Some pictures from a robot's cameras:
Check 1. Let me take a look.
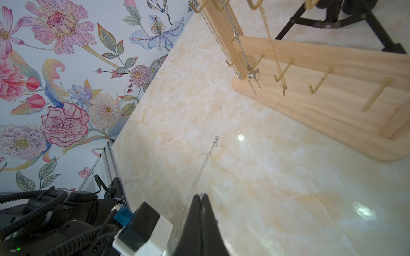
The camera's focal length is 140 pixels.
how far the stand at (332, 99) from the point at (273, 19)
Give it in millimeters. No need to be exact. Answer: 225
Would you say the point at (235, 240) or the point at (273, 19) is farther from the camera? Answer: point at (273, 19)
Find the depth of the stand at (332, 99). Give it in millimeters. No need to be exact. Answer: 193
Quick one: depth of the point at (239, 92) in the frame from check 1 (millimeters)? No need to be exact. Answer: 297
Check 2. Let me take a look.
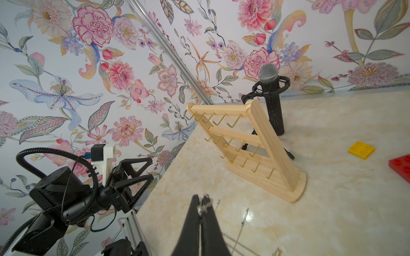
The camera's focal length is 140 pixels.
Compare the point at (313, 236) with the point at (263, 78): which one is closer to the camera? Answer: point at (313, 236)
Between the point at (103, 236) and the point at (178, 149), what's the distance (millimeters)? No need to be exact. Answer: 524
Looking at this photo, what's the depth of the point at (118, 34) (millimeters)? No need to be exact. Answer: 693
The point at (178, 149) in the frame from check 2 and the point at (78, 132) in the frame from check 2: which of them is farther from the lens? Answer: point at (178, 149) in the frame from check 2
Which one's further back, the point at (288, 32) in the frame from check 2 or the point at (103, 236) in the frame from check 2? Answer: point at (103, 236) in the frame from check 2
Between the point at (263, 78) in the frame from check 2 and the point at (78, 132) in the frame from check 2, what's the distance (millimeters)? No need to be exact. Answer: 746
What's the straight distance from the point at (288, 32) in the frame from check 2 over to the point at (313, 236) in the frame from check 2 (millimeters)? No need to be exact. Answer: 505
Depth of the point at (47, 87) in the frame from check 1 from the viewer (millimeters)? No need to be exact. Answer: 449
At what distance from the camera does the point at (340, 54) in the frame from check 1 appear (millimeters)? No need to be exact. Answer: 135
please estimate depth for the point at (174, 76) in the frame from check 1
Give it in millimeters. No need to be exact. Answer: 490
